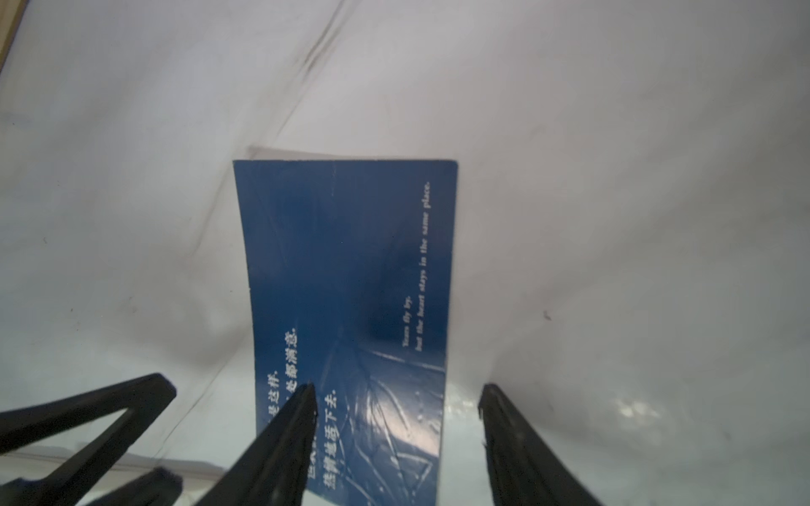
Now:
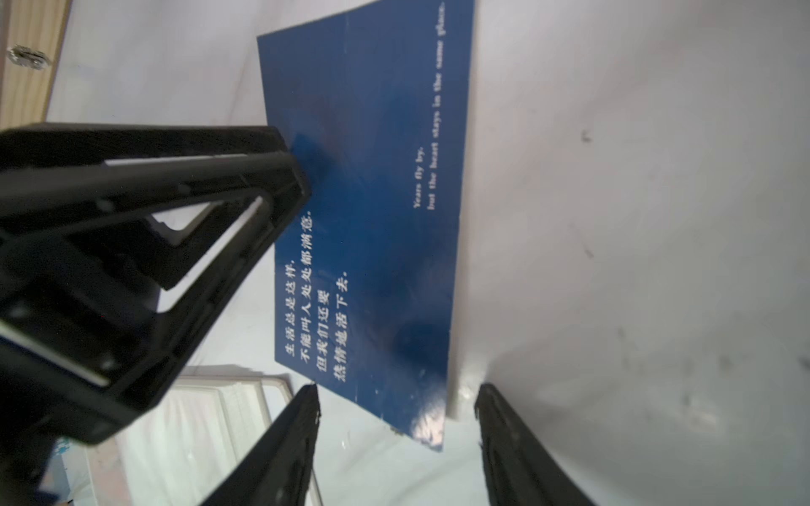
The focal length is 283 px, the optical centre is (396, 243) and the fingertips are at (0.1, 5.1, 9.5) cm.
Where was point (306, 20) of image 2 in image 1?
[292, 158]
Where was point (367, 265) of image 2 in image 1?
[357, 387]
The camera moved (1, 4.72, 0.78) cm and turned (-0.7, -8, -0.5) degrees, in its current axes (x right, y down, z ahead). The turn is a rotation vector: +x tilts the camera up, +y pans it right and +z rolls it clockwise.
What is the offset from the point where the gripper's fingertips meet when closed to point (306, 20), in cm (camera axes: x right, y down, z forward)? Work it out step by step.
In image 1: (292, 158)
Lens distortion: small
With the camera's turn undone = (292, 158) rotated by (0.7, 8, 0.5) degrees = (335, 157)
Parallax in y = 157 - 20 = 137 px
Pixels from centre = 157 - 243 = -86 px
Depth = (focal length * move down - pixels from centre * move ahead) / parallax = (283 * 4.72 - (-86) * 0.78) / 137 = (1335.76 - (-67.08)) / 137 = 1402.84 / 137 = 10.2 cm
Right of the camera: about -3.3 cm
Down from the camera: about -7.5 cm
Offset = (right, down, depth) - fingertips = (-3.3, -7.5, 10.2) - (0.1, 5.1, 9.5) = (-3.4, -12.6, 0.7) cm
Between the fingers? no
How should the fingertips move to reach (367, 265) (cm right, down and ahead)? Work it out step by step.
In image 1: (357, 387)
Lens distortion: small
With the camera's turn undone = (357, 387) rotated by (0.7, 8, 0.5) degrees = (396, 381)
Parallax in y = 381 - 265 = 116 px
Pixels from centre = 381 - 243 = 138 px
Depth = (focal length * move down - pixels from centre * move ahead) / parallax = (283 * 4.72 - 138 * 0.78) / 116 = (1335.76 - 107.64) / 116 = 1228.12 / 116 = 10.6 cm
Right of the camera = (x - centre x) * depth / focal length = (367 - 396) * 10.6 / 283 = -1.1 cm
Down from the camera = (y - centre y) * depth / focal length = (265 - 243) * 10.6 / 283 = 0.8 cm
Offset = (right, down, depth) - fingertips = (-1.1, 0.8, 10.6) - (0.1, 5.1, 9.5) = (-1.2, -4.3, 1.1) cm
Between the fingers? no
